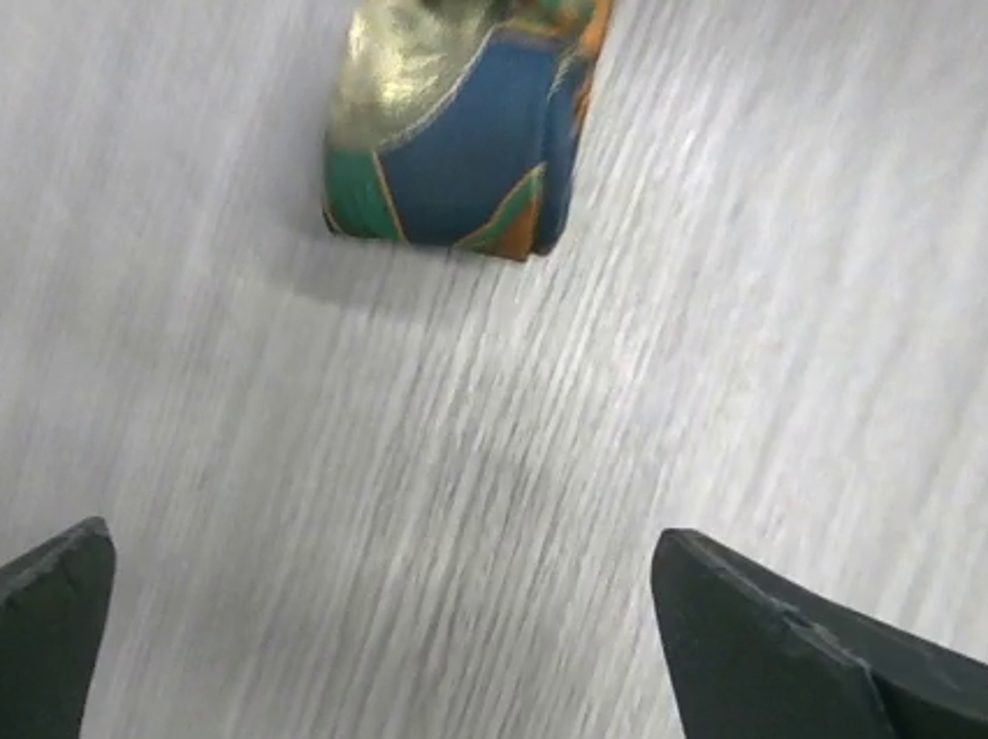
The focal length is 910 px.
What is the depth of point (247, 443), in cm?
18.8
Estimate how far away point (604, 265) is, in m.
0.190
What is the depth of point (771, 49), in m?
0.188
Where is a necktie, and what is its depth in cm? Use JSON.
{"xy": [465, 79], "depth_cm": 15.7}
